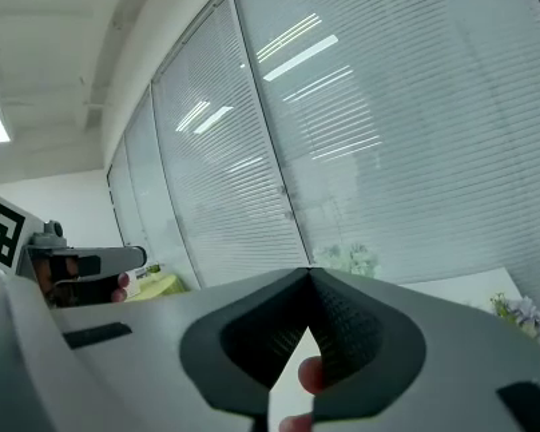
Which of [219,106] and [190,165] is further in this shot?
[190,165]

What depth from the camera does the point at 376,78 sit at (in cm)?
45.9

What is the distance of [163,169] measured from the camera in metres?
1.505

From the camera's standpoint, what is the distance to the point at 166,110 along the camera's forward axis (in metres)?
1.307

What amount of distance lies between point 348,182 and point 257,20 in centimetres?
82.7

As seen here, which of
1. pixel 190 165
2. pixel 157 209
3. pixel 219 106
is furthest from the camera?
pixel 157 209

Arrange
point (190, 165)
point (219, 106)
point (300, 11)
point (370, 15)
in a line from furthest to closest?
point (190, 165), point (219, 106), point (300, 11), point (370, 15)

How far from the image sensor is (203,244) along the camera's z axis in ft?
4.488

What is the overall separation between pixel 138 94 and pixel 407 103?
2.206 metres

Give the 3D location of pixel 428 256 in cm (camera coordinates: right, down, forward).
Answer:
(48.9, 15.2, 52.6)

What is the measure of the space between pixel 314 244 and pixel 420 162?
1.625 feet

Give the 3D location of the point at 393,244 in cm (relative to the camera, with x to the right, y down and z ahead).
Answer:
(39.9, 10.8, 59.3)

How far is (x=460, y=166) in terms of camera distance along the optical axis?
0.389 meters

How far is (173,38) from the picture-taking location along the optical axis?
107.5 centimetres

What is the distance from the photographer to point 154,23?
126.2 cm

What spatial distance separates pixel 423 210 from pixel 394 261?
0.204m

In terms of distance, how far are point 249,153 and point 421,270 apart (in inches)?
32.27

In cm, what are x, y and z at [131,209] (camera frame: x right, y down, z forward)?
(-180.2, -2.3, 250.5)

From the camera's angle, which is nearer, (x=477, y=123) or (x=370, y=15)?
(x=477, y=123)

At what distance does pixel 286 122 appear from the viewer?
0.717 meters

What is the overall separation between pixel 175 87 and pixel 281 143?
984mm

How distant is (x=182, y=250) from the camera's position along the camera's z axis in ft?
5.379

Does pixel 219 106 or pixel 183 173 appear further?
pixel 183 173
